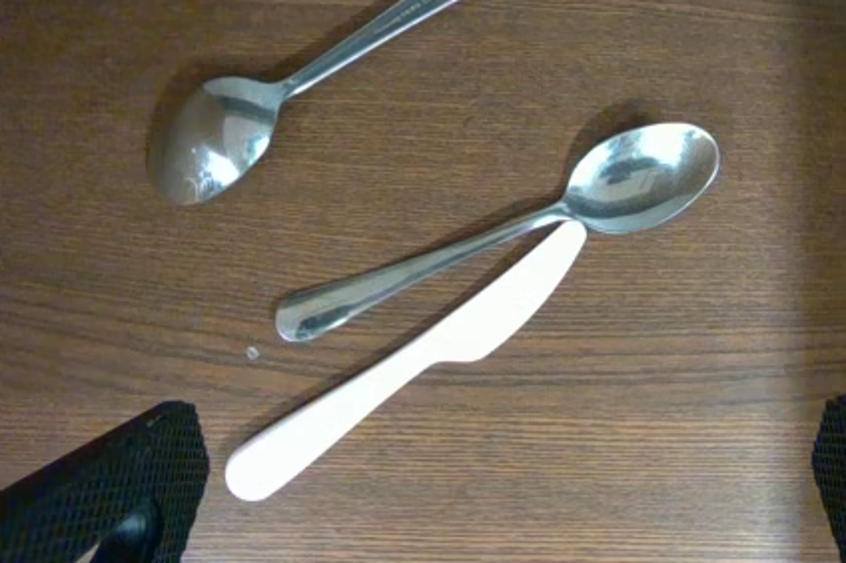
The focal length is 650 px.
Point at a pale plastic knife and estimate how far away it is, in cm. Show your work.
Position in the image: (461, 340)
Endpoints: (233, 490), (578, 252)
Apparent size = √((578 - 233)² + (490 - 252)²) = 419 px
Actual size ≈ 17.1 cm
Distance = focal length × actual size / apparent size = 650 × 17.1 / 419 = 26.5 cm
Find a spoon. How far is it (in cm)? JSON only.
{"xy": [647, 170], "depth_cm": 27.8}
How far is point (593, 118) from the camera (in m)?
0.28
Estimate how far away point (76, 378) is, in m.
0.27
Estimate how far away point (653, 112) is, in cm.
28.6
